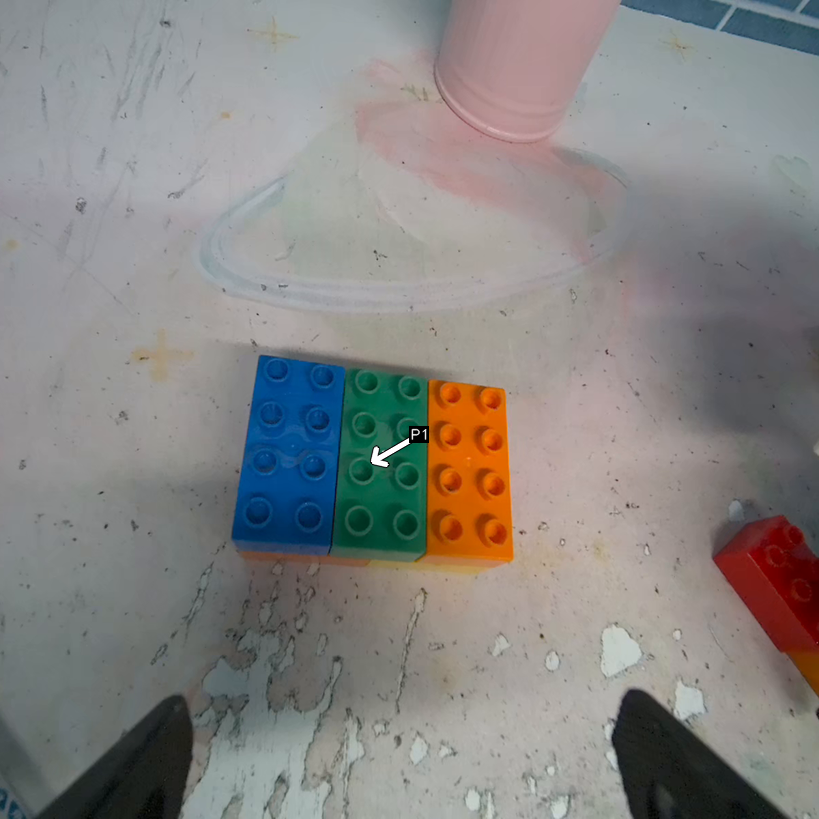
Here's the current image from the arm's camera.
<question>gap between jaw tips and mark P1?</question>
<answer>3.2 inches</answer>
